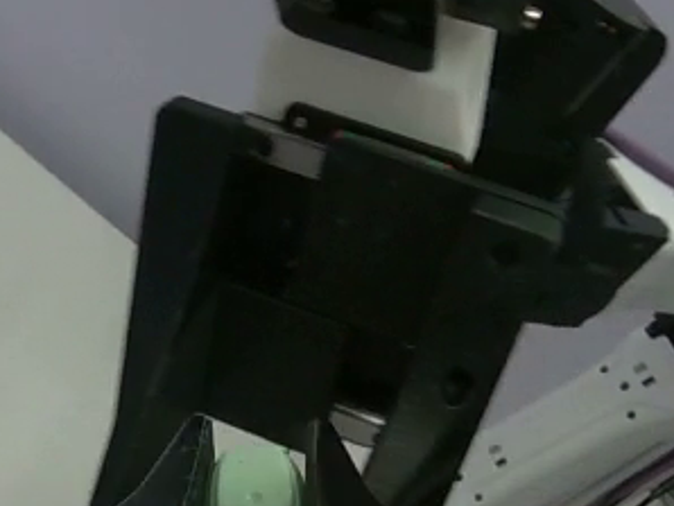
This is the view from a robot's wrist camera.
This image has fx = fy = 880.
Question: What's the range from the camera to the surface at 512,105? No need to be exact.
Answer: 0.27 metres

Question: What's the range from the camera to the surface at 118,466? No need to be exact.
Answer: 0.21 metres

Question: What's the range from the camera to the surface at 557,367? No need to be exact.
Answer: 0.85 metres

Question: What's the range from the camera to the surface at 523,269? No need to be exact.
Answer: 0.21 metres

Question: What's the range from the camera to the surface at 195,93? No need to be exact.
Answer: 0.81 metres

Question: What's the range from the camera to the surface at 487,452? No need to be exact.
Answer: 0.59 metres

